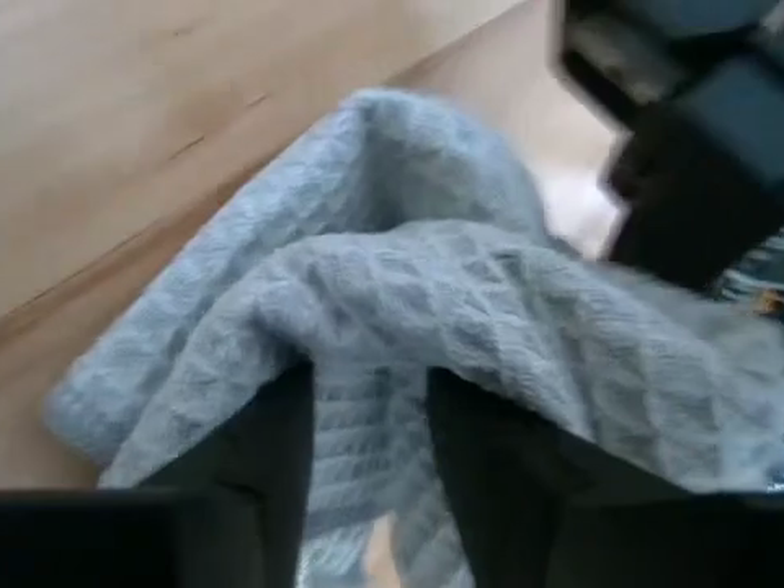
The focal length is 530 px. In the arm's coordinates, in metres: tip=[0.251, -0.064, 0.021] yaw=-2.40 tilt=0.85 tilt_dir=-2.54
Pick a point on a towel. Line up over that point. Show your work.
Towel: at (453, 327)
Spot straight below the gripper: (374, 392)
Gap right in the picture ≈ -0.008 m, after correcting for the viewing angle (in raw pixels, the point is right of the landing spot)
Gap up in the picture ≈ 0.026 m
Picture right, in the arm's axes = (cos(yaw), sin(yaw)) = (cos(-2.40), sin(-2.40)) = (-0.737, -0.675)
Picture up, in the arm's axes = (-sin(yaw), cos(yaw)) = (0.675, -0.737)
Move = gap right × picture right + gap up × picture up = -0.008 × (-0.737, -0.675) + 0.026 × (0.675, -0.737) = (0.023, -0.014) m
New position = tip + move = (0.251, -0.064) + (0.023, -0.014) = (0.274, -0.078) m
Distance to move = √(0.023² + (-0.014)²) = 0.027 m
Lined up to begin with (within 0.02 m)? 0.027 ≥ 0.02, so no
